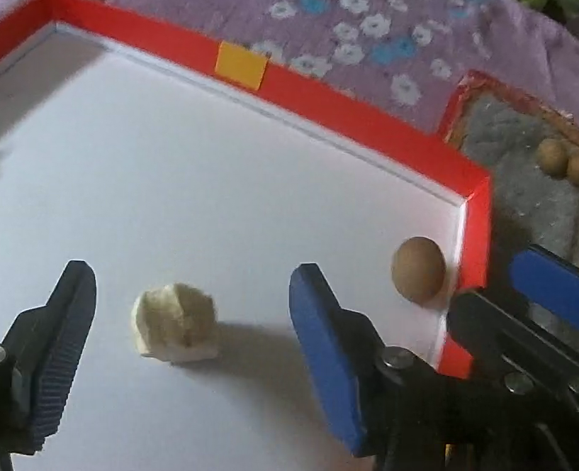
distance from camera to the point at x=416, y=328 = 18 cm
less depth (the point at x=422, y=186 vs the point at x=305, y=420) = The point at x=305, y=420
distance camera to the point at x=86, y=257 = 15 cm
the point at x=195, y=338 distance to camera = 12 cm
